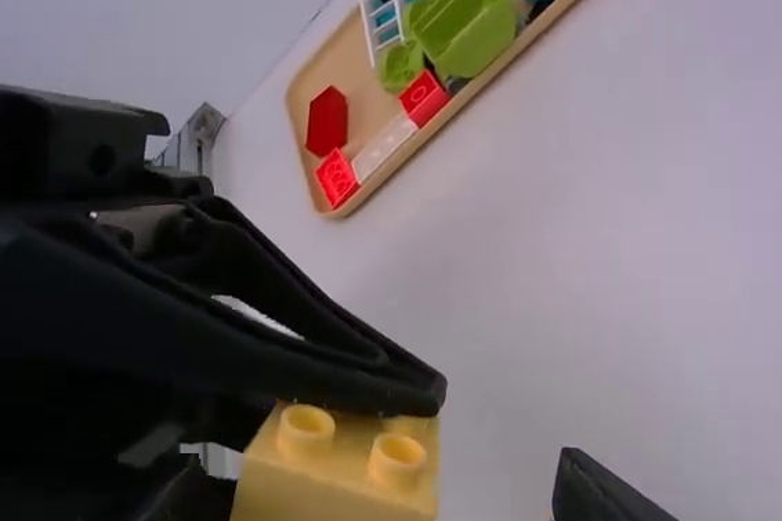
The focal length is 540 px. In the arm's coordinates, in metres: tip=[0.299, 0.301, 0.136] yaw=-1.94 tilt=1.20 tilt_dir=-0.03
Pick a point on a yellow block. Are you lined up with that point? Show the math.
Yellow block: at (332, 514)
Where the gripper would land if lowered straight down: (381, 481)
Offset right in the picture ≈ -0.001 m
Offset up in the picture ≈ -0.007 m
Picture right, in the arm's axes = (cos(yaw), sin(yaw)) = (cos(-1.94), sin(-1.94)) = (-0.361, -0.933)
Picture up, in the arm's axes = (-sin(yaw), cos(yaw)) = (0.933, -0.361)
Move = offset right * picture right + offset up * picture up = -0.001 * (-0.361, -0.933) + (-0.007) * (0.933, -0.361) = (-0.006, 0.003) m
New position = tip + move = (0.299, 0.301) + (-0.006, 0.003) = (0.293, 0.304) m
Distance to move = sqrt((-0.006)^2 + 0.003^2) = 0.007 m
Lined up (within 0.02 m)? 0.007 < 0.02, so yes
